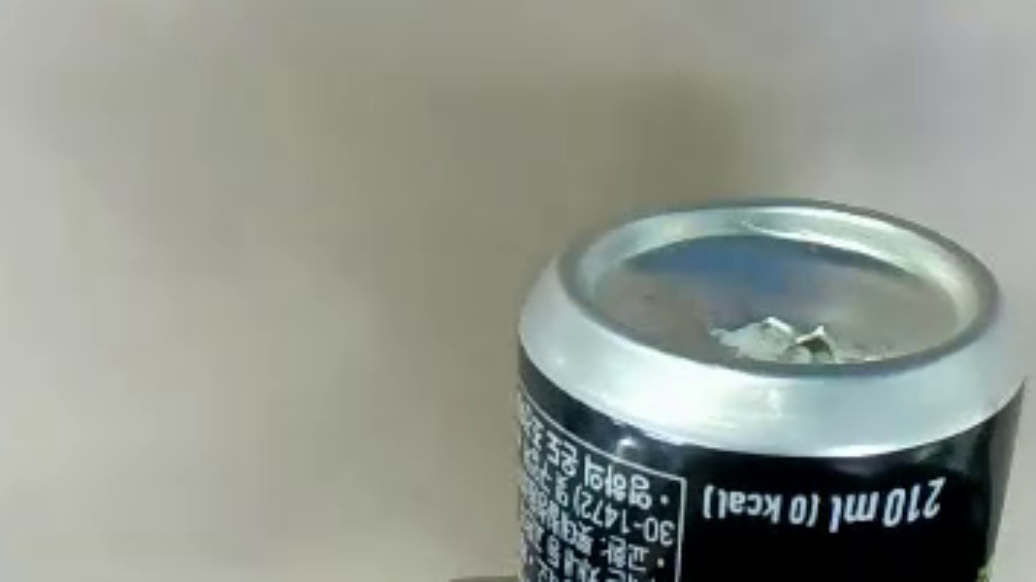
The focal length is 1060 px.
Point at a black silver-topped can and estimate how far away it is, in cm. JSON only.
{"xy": [772, 391], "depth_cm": 8.9}
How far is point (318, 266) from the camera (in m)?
0.158
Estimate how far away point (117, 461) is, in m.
0.170
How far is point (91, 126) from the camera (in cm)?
14.6
